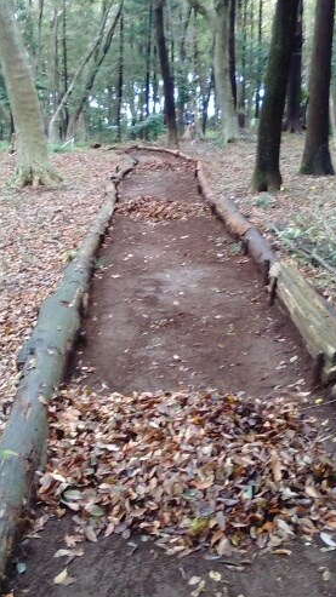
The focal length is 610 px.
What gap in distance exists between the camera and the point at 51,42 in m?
27.4

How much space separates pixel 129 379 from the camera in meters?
5.32

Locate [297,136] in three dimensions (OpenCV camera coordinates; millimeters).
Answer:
(4475, -5600, 21161)

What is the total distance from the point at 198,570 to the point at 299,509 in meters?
0.77

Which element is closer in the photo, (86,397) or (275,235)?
(86,397)

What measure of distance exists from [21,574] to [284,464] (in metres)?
1.73

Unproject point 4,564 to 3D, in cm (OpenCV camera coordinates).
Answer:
(-85, 139, 310)

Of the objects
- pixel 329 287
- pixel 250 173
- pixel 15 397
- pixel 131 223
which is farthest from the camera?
pixel 250 173

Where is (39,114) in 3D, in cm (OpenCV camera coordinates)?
(-270, -386, 1279)

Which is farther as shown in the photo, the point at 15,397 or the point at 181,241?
the point at 181,241

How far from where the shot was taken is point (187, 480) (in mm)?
3771

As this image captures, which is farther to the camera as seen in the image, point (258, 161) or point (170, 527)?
point (258, 161)

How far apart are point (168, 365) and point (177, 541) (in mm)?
2303

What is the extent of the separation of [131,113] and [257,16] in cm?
1247

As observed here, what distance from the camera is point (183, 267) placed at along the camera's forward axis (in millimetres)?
8272

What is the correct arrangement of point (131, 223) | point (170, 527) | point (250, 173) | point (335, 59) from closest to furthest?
point (170, 527) < point (131, 223) < point (250, 173) < point (335, 59)

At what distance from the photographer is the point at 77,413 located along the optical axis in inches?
178

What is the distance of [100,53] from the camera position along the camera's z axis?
33886mm

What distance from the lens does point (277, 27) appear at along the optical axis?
33.7 ft

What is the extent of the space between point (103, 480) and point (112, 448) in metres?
0.31

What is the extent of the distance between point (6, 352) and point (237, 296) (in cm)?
275

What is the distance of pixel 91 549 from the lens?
133 inches

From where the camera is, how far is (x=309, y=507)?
3614mm
